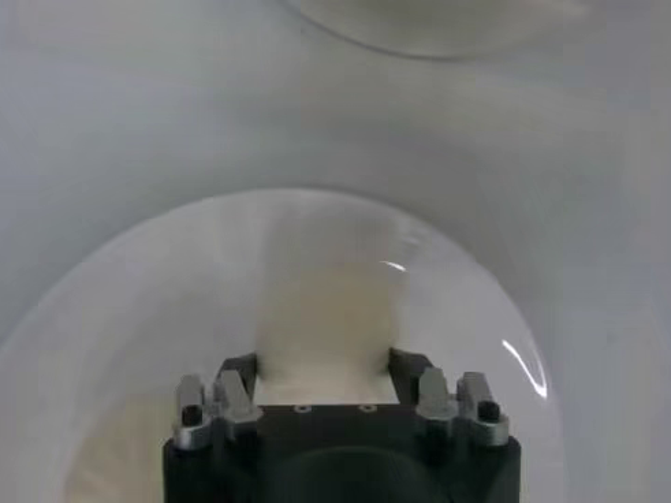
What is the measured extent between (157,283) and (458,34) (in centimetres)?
22.0

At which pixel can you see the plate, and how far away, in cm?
(111,315), 20.9 cm

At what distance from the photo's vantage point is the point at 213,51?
0.236 meters

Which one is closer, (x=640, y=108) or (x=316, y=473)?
(x=316, y=473)

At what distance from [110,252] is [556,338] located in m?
0.264

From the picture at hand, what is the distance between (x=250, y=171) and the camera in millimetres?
240

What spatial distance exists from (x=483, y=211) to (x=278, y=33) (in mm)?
156

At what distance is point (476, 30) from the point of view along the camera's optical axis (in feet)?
0.896

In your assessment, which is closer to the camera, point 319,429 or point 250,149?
point 319,429

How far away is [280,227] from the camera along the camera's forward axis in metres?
0.222

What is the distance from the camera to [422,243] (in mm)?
238

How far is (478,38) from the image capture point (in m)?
0.275

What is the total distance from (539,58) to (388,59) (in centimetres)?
10.0

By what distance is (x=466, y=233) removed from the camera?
10.77 inches

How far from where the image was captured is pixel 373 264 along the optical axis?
9.42 inches

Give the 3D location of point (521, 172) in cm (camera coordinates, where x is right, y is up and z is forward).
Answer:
(11.3, 4.8, 28.4)

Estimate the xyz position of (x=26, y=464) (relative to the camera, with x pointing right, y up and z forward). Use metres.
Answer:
(-0.146, -0.101, 0.199)

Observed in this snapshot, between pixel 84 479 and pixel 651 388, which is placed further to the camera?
pixel 651 388
